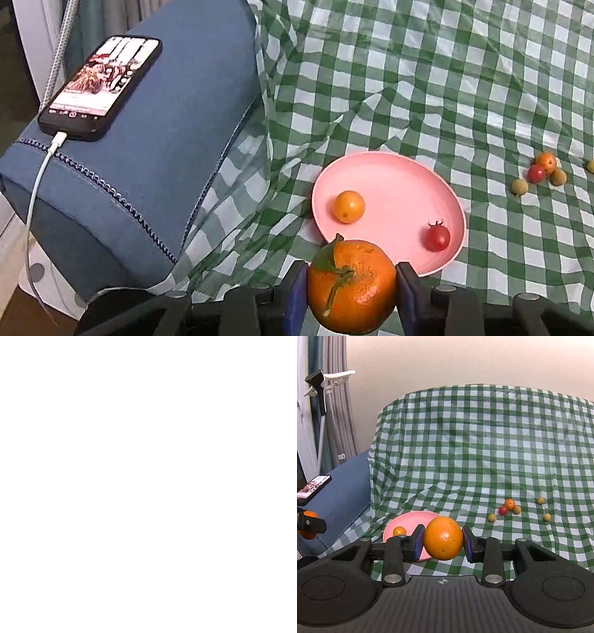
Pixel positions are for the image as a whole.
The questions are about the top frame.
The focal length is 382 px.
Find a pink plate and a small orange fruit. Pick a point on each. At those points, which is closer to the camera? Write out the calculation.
Pink plate: pixel (394, 202), depth ≈ 50.5 cm
Small orange fruit: pixel (348, 206), depth ≈ 44.7 cm
Compare the depths: 44.7 < 50.5
Closer: small orange fruit
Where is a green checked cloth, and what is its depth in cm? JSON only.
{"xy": [517, 39], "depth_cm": 67.3}
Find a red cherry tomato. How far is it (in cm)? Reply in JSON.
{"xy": [437, 237], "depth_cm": 45.4}
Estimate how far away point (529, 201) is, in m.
0.562
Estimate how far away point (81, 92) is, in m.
0.287
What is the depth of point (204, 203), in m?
0.401
